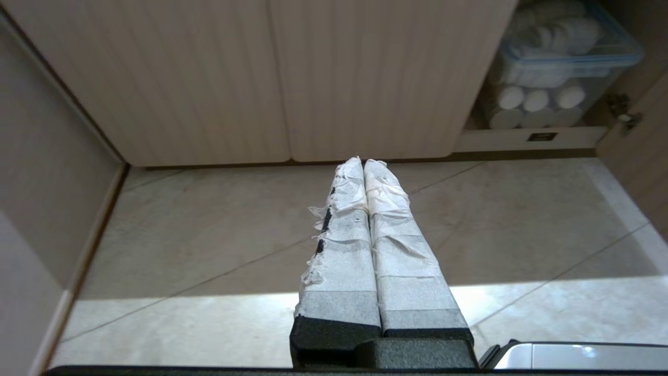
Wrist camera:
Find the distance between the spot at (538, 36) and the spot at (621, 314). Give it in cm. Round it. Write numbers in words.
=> sixty-four centimetres
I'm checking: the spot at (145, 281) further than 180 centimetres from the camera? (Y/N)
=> N
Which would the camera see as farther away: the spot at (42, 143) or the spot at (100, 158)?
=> the spot at (100, 158)
